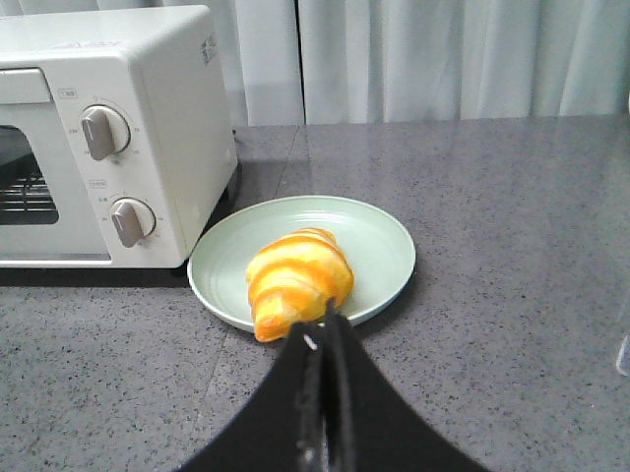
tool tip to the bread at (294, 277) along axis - 20.8 cm.
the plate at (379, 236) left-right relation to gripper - Right.
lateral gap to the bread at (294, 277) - Left 1.7 cm.
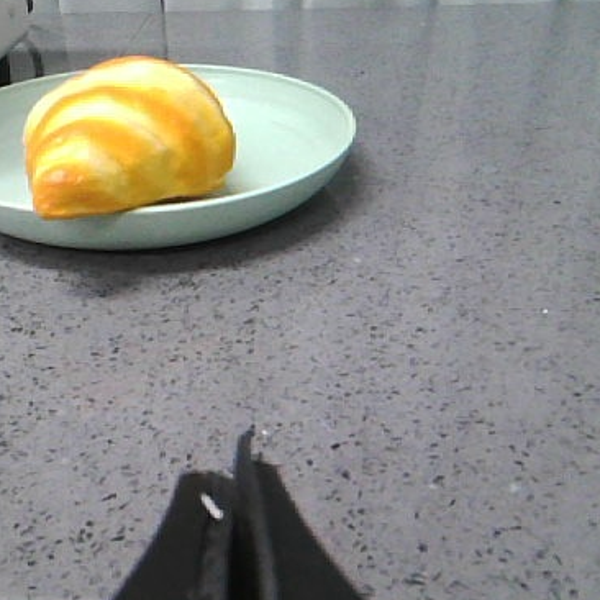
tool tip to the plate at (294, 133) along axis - 30.8 cm.
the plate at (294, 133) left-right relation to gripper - Right.
